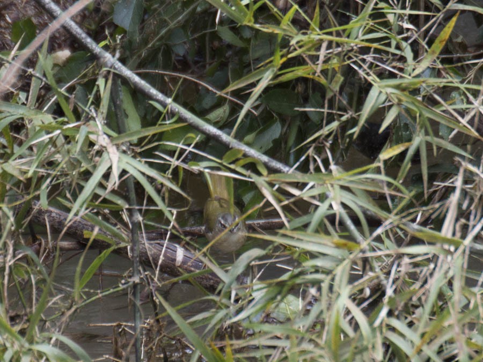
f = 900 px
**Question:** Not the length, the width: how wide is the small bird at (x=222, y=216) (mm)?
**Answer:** 44 millimeters

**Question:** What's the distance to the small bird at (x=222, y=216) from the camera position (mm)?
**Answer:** 1085 millimeters

